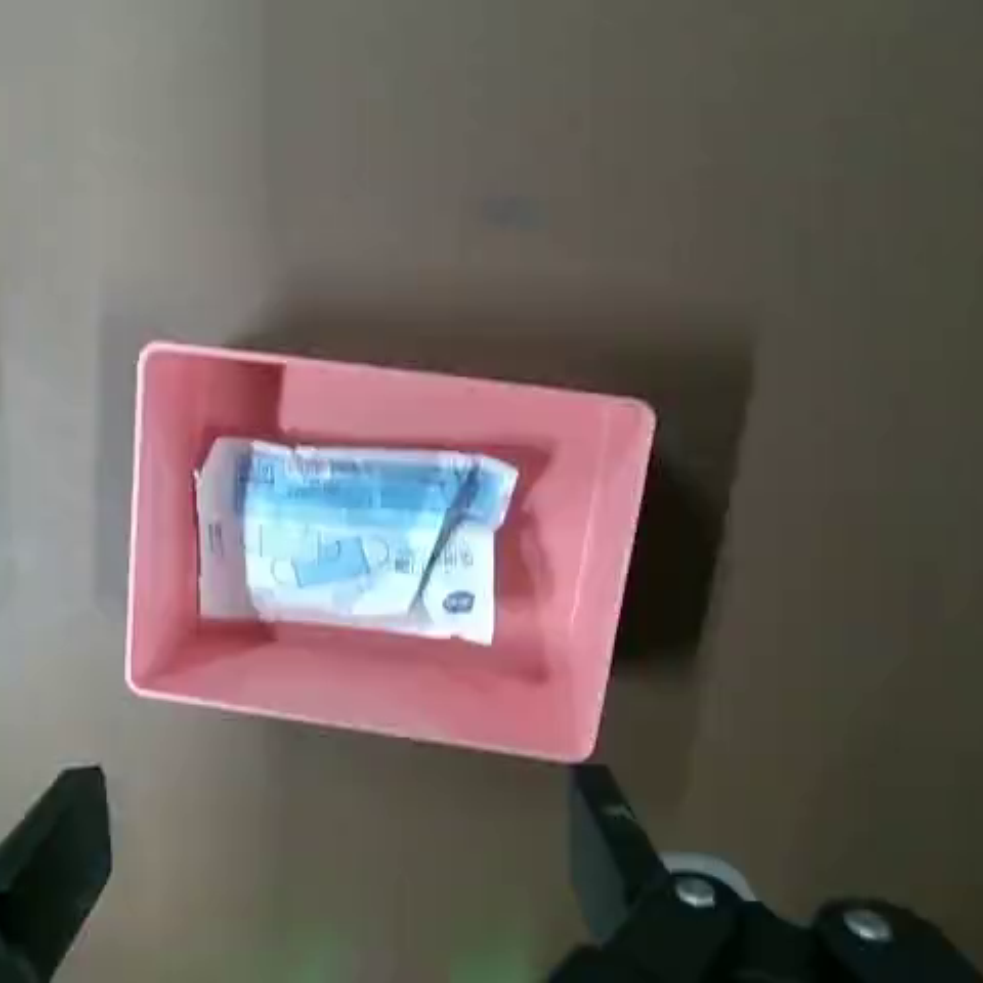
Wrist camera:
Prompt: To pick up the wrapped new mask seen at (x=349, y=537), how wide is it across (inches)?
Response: 5.4 inches

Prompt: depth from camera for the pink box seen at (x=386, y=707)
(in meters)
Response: 0.558 meters

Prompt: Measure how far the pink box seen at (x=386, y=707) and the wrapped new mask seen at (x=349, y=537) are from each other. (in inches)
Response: 4.9 inches

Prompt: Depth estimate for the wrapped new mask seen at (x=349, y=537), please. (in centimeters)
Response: 58.6 centimeters

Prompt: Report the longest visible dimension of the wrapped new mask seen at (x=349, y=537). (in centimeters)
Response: 22.4 centimeters

